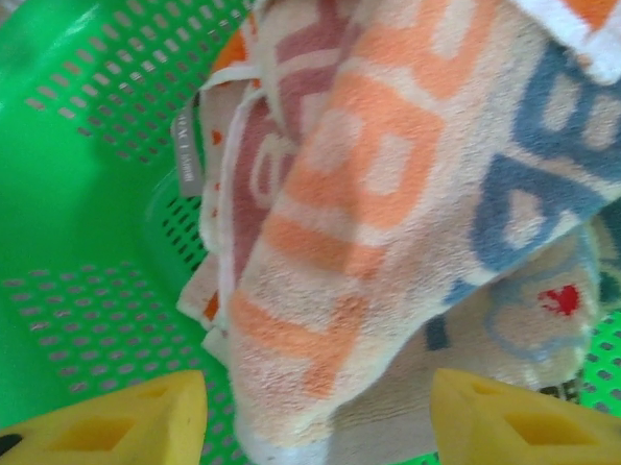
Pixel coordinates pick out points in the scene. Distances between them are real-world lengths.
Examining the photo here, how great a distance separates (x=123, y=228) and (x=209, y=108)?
0.267 feet

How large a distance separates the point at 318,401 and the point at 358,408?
23 millimetres

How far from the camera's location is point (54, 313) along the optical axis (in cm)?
16.6

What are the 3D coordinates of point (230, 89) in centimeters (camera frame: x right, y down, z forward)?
(-4.0, -7.1, 20.2)

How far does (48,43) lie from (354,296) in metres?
0.153

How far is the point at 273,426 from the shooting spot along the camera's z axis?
12.1 centimetres

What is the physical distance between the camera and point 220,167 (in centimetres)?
20.3

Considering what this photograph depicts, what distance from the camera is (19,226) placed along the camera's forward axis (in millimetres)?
175

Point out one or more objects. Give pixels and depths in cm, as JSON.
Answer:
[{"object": "top towel", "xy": [375, 228], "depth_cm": 11.0}]

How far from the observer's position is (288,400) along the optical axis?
0.390 ft

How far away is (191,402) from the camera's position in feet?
0.274

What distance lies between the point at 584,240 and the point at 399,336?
8.5 cm

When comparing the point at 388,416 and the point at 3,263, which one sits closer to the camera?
the point at 388,416

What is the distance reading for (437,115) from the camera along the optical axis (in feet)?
0.353

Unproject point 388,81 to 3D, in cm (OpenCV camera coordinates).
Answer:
(2.0, -3.9, 10.6)

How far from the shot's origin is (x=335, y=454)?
5.05 inches

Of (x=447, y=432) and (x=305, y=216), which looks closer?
(x=447, y=432)

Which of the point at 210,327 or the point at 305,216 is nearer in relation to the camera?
the point at 305,216
